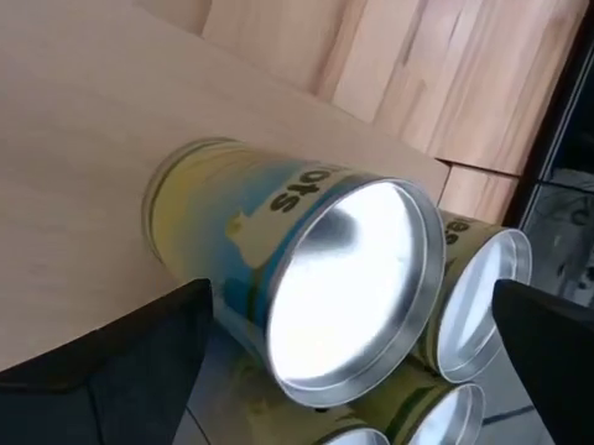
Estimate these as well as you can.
Query: Distance of the spot at [468, 47] from the lens? Answer in a sentence.
Result: In camera coordinates, the spot at [468, 47] has a depth of 333mm.
Query: By what amount is the spot at [279, 148] deeper than the spot at [88, 121]? Answer in a sentence.
Result: The distance from the camera to the spot at [279, 148] exceeds that to the spot at [88, 121] by 53mm.
Query: Estimate the distance from the camera to the spot at [83, 349]. Answer in a sentence.
Result: The spot at [83, 349] lies at roughly 68mm from the camera.
Query: The spot at [459, 255] is less than 90mm from camera, true?
Result: no
